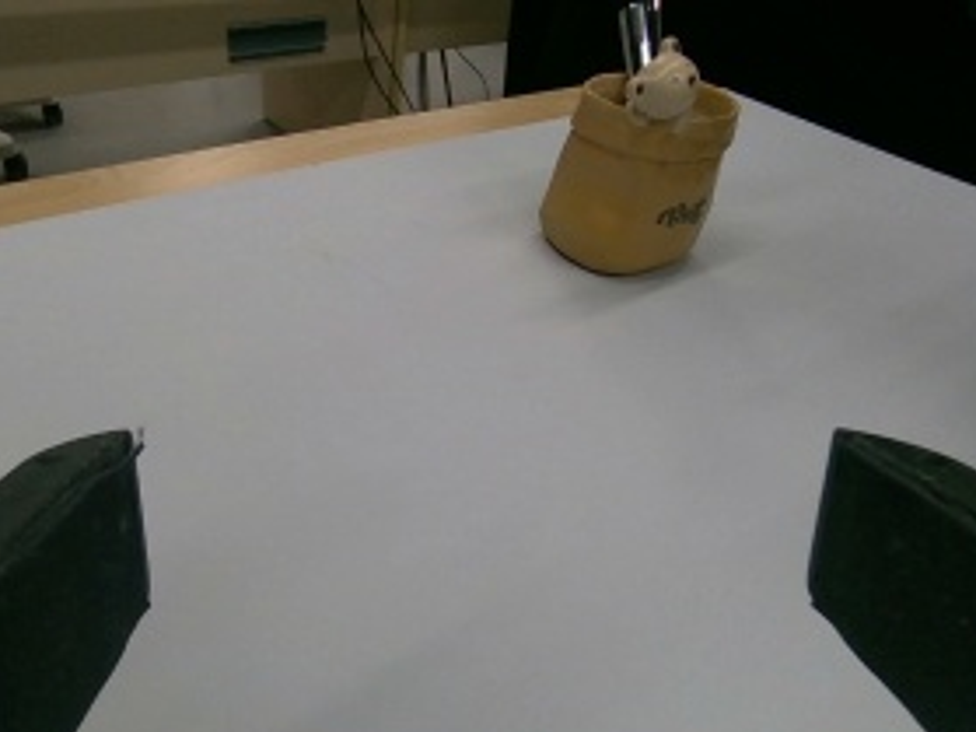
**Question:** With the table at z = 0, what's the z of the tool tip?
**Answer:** 10.6 cm

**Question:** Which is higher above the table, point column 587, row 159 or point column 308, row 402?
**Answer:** Point column 587, row 159

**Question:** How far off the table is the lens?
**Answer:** 18.5 cm

